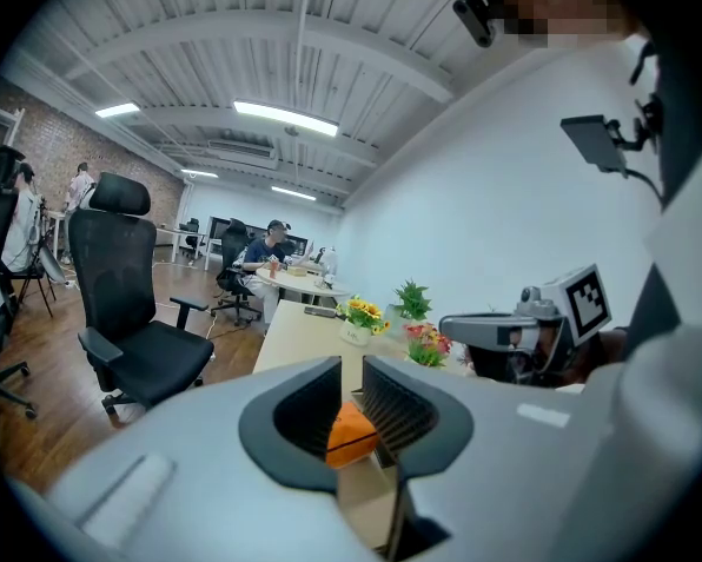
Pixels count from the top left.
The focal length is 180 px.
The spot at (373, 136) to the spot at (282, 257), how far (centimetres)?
238 centimeters

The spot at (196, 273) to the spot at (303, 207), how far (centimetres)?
333 centimeters

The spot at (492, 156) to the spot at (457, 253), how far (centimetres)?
80 centimeters

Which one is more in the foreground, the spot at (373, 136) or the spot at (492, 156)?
The spot at (492, 156)

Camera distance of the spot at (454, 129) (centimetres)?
126 centimeters

